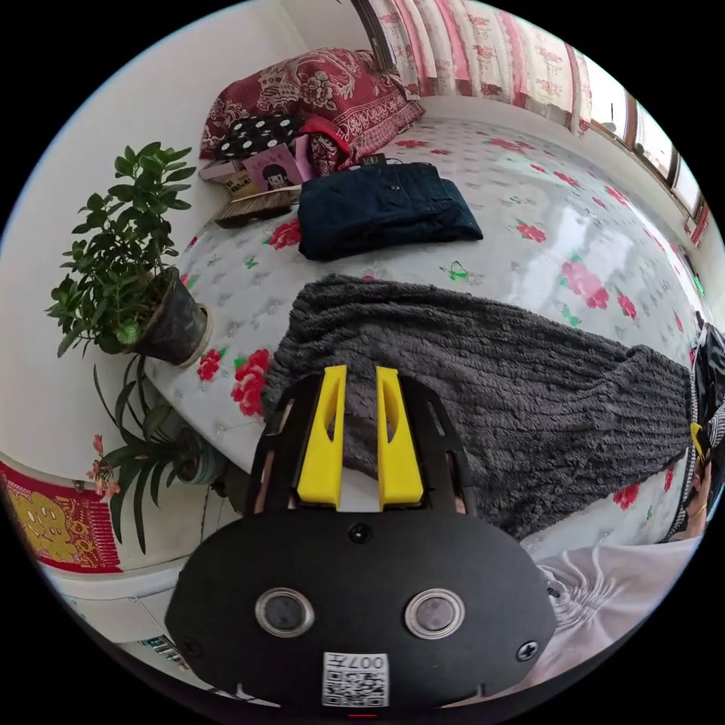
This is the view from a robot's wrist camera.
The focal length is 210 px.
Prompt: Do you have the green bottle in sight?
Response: No.

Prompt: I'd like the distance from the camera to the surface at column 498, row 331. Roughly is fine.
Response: Roughly 238 millimeters.

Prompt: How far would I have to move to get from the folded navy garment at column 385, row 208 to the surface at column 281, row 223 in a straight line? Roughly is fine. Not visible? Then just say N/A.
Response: Roughly 323 millimeters.

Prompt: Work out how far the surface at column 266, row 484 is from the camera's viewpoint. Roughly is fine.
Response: Roughly 61 millimeters.

